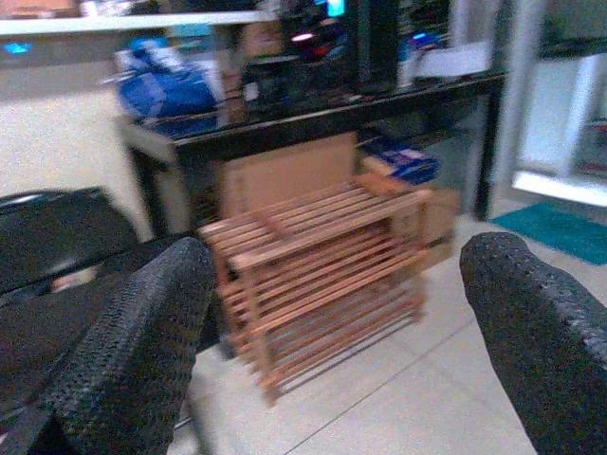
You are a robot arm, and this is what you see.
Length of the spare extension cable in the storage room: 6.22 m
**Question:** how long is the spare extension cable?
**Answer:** The spare extension cable is 6.22 m long.

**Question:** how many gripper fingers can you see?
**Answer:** Two gripper fingers are visible.

**Question:** Estimate how far from the lens the wooden rack seen at [322, 257] is.
**Answer:** About 111.8 centimeters

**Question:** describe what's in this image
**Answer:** A blurry indoor view between two dark textured gripper fingers shows a slatted wooden rack on a pale floor, with a cluttered dark table or shelf behind it.

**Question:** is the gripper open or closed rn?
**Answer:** It's open.

